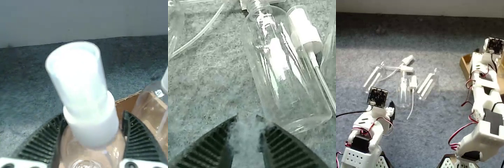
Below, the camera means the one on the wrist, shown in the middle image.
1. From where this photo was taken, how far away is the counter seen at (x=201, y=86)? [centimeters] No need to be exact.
19 centimeters
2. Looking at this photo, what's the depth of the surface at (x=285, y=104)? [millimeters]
153 millimeters
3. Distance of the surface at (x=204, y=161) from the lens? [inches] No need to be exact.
4 inches
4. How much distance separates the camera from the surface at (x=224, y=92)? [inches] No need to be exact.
7 inches
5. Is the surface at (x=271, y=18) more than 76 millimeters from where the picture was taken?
yes
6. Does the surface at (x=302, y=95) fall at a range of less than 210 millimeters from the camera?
yes
